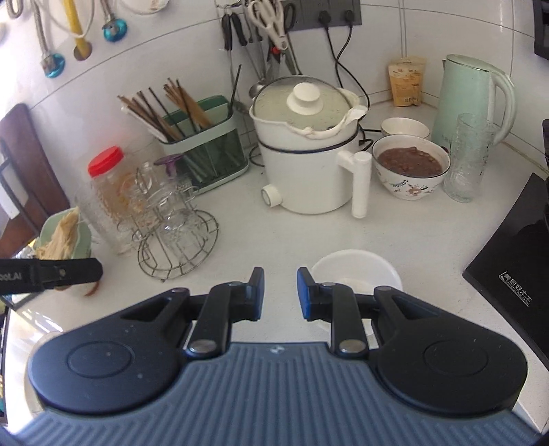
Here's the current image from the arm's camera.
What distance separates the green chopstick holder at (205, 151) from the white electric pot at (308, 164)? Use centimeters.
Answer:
24.6 centimetres
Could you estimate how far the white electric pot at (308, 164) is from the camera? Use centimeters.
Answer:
36.7 centimetres
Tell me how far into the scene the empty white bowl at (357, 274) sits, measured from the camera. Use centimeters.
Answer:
32.4 centimetres
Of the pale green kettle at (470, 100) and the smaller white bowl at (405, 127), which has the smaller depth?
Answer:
the pale green kettle
